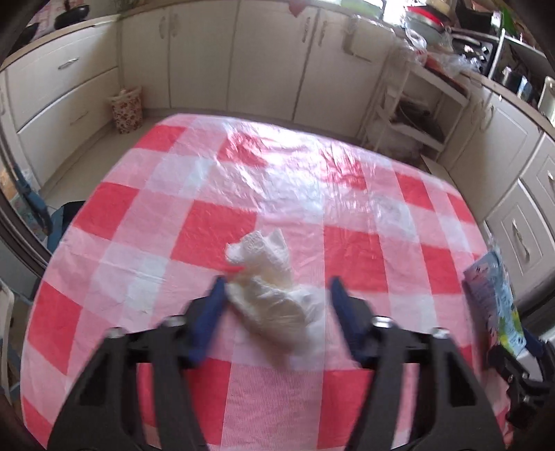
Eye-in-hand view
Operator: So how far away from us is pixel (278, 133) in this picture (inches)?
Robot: 10.0
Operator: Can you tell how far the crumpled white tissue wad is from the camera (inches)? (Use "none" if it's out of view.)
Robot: 4.3
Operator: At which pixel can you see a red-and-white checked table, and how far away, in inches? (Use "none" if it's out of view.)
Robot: (146, 222), 5.6 inches
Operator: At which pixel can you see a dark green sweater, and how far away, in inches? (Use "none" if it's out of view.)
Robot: none
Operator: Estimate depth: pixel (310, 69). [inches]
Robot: 31.8
